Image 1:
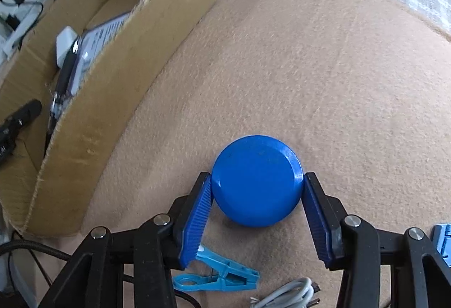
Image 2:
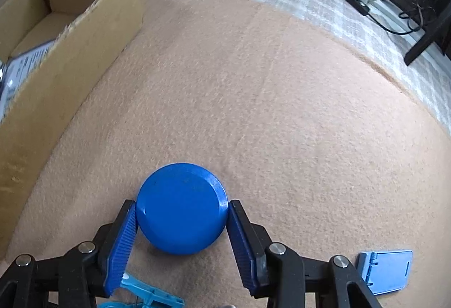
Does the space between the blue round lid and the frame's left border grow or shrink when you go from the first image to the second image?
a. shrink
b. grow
a. shrink

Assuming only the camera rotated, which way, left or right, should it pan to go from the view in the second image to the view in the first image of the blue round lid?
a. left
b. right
a. left

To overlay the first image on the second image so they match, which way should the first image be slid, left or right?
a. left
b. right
a. left

